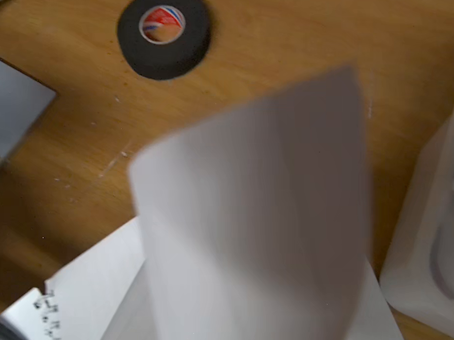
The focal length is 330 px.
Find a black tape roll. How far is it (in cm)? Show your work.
Location: (165, 19)
Edges: (117, 34), (209, 34)
Size in the image = 209 − 117 = 92 px
Actual size ≈ 8.6 cm
Distance from the camera = focal length × actual size / size in the image = 330 × 8.6 / 92 = 30.8 cm
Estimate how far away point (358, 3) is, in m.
0.330
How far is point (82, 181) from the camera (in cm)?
28.3
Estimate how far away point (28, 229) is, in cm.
27.2
